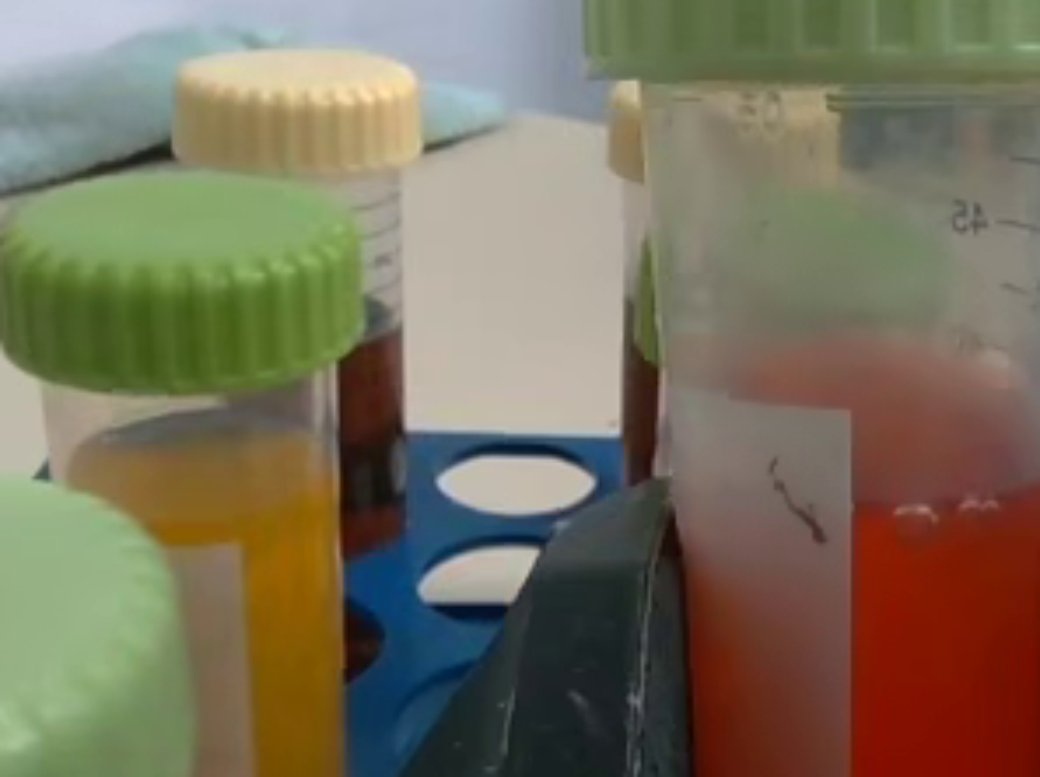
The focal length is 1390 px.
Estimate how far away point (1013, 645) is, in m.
0.079
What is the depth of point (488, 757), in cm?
6.6
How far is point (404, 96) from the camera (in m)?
0.202
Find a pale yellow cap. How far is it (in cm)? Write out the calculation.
Location: (257, 110)
Endpoints: (176, 113), (418, 113)
Size in the image = 418 - 176 = 242 px
Actual size ≈ 3.3 cm
Distance from the camera = focal length × actual size / size in the image = 1390 × 3.3 / 242 = 19.0 cm
